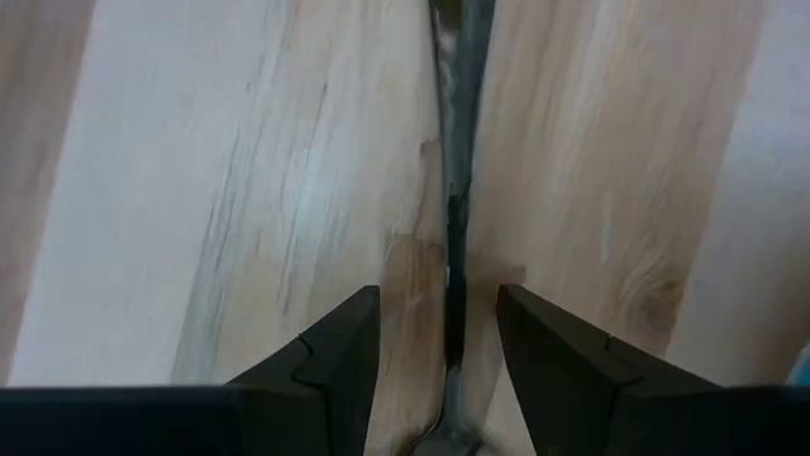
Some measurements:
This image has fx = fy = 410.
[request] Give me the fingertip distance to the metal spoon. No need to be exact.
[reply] 7 cm
